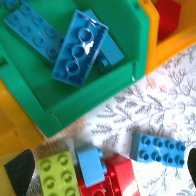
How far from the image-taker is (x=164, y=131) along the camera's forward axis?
8.19 inches

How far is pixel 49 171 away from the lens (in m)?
0.151

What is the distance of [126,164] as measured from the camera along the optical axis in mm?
158

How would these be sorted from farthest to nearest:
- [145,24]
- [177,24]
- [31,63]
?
[177,24], [31,63], [145,24]

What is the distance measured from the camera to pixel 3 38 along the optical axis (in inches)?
6.87

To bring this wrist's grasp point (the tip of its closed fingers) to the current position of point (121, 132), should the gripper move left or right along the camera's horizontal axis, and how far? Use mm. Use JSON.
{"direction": "right", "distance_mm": 22}

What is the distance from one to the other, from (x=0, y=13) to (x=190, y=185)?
1.025 ft

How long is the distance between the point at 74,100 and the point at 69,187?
84 millimetres

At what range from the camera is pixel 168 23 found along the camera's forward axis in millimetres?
197

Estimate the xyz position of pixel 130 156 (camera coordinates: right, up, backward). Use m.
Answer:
(0.039, -0.070, -0.188)

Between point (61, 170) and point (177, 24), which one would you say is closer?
point (61, 170)

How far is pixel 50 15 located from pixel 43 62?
0.060 meters

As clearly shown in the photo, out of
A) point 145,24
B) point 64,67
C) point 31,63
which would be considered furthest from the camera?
point 31,63

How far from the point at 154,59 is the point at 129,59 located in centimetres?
2.8

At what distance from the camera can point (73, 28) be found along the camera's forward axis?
145 millimetres

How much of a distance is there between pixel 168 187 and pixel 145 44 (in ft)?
0.583

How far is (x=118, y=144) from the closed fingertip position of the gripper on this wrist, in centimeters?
10.2

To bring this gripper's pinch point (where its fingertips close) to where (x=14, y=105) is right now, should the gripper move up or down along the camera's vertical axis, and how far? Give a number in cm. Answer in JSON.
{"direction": "up", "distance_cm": 3.0}

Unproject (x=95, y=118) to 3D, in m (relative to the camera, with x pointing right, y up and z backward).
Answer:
(-0.003, -0.024, -0.189)

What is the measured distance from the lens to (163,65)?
0.225 metres

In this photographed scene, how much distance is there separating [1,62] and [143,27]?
111mm

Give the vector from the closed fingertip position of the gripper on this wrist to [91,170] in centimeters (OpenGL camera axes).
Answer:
(-1.3, -3.3, -5.5)

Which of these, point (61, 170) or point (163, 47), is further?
point (163, 47)

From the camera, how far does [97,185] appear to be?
15.6cm

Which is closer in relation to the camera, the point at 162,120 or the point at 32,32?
the point at 32,32

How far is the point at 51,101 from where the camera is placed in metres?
0.175

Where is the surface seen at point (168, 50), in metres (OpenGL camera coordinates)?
(0.084, 0.056, -0.182)
